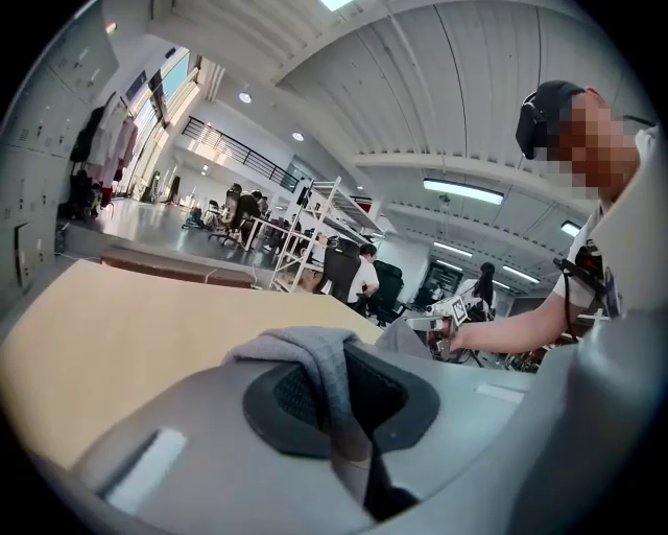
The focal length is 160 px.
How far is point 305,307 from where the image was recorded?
579 millimetres

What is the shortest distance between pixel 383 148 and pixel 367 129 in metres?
0.45

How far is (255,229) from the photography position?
120.18 inches

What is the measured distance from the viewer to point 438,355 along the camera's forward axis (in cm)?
33.4

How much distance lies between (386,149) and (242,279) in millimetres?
3003

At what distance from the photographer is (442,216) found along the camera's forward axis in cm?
325.4

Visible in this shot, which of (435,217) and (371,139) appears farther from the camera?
(435,217)

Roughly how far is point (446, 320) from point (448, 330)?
27 mm

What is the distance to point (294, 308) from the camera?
53.4 cm

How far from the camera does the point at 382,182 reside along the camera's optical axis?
3234mm

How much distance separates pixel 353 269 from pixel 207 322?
1474 millimetres

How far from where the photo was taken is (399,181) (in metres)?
2.91

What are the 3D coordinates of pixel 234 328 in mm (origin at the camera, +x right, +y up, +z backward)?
(-211, -138, -298)

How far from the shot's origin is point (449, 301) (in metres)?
0.36

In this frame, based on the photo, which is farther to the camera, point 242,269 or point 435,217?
point 435,217

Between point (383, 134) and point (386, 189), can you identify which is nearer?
point (383, 134)

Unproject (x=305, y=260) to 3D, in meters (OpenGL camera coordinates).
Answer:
(-0.366, 0.064, -2.160)

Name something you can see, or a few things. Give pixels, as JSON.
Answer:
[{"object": "grey cloth", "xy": [318, 361]}]
